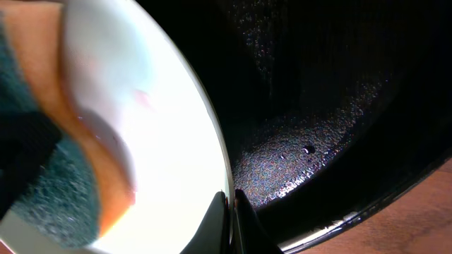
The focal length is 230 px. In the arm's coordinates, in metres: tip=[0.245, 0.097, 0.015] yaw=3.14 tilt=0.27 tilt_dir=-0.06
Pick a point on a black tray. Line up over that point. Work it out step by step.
Black tray: pixel (318, 85)
Going straight down, the gripper lands at: (237, 175)
Gap right in the image ≈ 0.032 m
Gap up in the image ≈ 0.049 m
Image right, in the arm's axes = (cos(yaw), sin(yaw)) = (cos(3.14), sin(3.14)) = (-1.000, 0.002)
Image up, in the arm's axes = (-sin(yaw), cos(yaw)) = (-0.002, -1.000)
Move = gap right · image right + gap up · image up = 0.032 · (-1.000, 0.002) + 0.049 · (-0.002, -1.000) = (-0.032, -0.049) m
New position = tip + move = (0.245, 0.097) + (-0.032, -0.049) = (0.213, 0.048) m
Distance to move = √((-0.032)² + (-0.049)²) = 0.059 m
Lined up already (within 0.02 m)? 0.059 ≥ 0.02, so no
